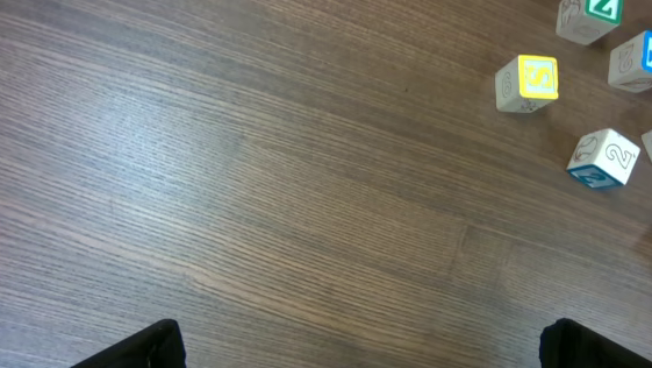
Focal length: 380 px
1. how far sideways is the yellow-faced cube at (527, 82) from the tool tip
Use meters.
Just about 0.105 m right.
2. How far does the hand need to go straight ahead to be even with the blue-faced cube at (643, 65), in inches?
Approx. 8.6 in.
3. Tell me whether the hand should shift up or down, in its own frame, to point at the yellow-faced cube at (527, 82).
It's up.
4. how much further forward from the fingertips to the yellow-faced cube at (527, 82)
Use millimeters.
192 mm ahead.
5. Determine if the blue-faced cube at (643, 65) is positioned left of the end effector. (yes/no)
No
